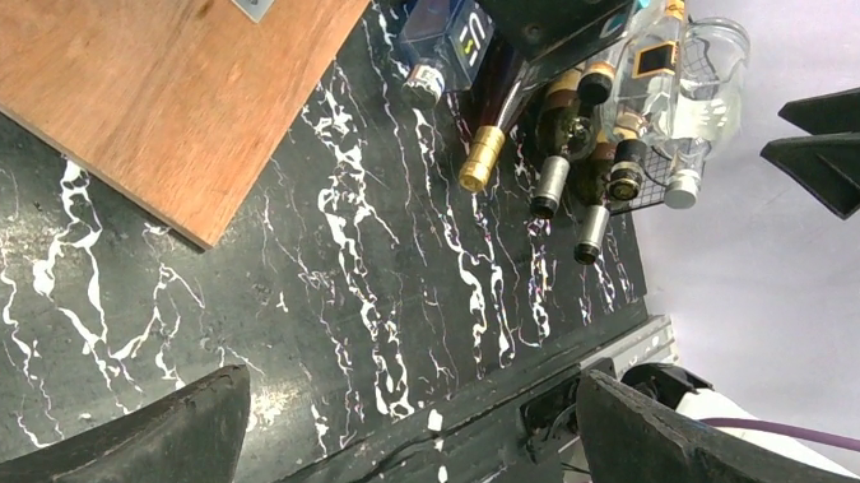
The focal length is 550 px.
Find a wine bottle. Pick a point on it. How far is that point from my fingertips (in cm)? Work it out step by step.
Where the fingertips would meet: at (410, 377), depth: about 14.9 cm
Wine bottle: at (446, 32), depth: about 46.9 cm
Forward = object depth - fingertip depth = 46.9 - 14.9 = 32.0 cm
Right of the fingertips: about 2.6 cm
Down from the fingertips: about -25.6 cm
Distance = sqrt(forward^2 + right^2 + down^2) = sqrt(32.0^2 + 2.6^2 + (-25.6)^2) = 41.1 cm
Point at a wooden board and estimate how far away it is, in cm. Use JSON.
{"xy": [161, 86], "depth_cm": 37.3}
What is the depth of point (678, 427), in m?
0.099
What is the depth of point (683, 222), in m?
0.807
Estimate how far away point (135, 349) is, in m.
0.364
